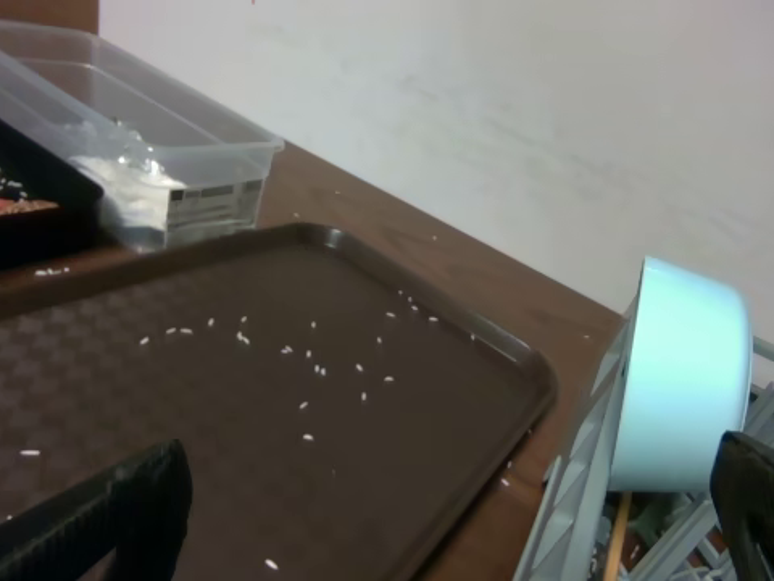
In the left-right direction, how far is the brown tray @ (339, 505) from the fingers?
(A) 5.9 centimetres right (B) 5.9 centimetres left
(B)
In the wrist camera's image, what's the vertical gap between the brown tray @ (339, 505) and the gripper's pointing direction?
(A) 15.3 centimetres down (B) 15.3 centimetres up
(A)
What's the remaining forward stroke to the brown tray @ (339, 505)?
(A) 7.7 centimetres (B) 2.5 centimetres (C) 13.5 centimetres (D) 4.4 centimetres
(C)
